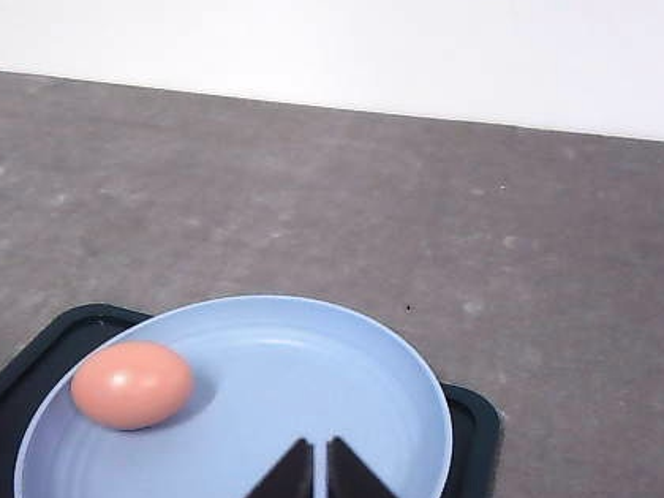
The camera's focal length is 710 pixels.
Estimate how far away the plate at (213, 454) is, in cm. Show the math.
Actual size ≈ 19.5 cm
Opposite edges: (17, 457), (449, 451)
Size in the image = sqrt((449 - 17)^2 + (457 - 451)^2) = 432 px
Depth = focal length * actual size / size in the image = 710 * 19.5 / 432 = 32.0 cm
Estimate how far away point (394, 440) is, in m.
0.351
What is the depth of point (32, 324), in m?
0.448
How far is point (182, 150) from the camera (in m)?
0.639
